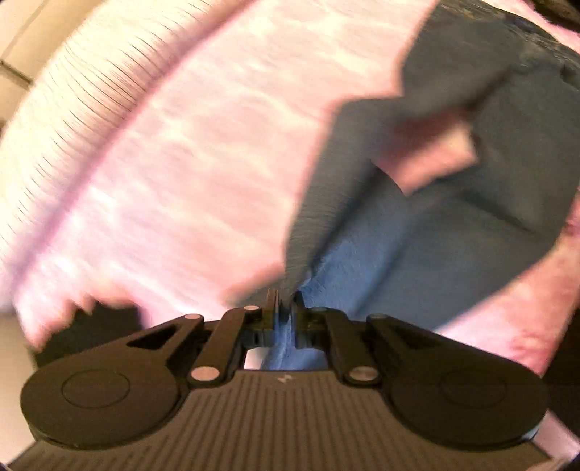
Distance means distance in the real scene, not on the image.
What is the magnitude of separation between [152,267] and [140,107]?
0.969 feet

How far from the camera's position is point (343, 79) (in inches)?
11.66

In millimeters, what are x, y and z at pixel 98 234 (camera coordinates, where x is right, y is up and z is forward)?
(-346, 6, 393)

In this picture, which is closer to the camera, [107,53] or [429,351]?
[429,351]

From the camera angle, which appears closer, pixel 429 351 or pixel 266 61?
pixel 429 351

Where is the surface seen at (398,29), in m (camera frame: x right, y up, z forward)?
(0.159, 0.305, 0.280)

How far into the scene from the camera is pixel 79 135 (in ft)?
1.112

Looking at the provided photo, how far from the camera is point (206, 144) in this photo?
34.8cm

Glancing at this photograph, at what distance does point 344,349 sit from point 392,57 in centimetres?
36.0

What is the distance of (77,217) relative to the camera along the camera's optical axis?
0.396 meters

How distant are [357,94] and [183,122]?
26.1 cm

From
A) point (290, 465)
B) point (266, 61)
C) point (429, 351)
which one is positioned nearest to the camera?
point (290, 465)

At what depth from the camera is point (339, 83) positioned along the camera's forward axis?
0.976 ft

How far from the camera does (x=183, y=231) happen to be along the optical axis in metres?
0.342

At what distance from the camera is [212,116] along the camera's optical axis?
0.352 m

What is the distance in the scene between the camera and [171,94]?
386 mm

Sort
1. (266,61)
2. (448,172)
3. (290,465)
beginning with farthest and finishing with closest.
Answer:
(266,61)
(448,172)
(290,465)

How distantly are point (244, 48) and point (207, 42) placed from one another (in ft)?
0.329

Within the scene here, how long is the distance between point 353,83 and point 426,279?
0.811 feet

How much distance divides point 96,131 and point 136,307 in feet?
1.042

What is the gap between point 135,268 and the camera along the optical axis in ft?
1.185

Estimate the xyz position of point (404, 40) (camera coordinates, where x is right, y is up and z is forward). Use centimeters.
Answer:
(16.1, 27.8, 27.5)

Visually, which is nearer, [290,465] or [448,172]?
[290,465]
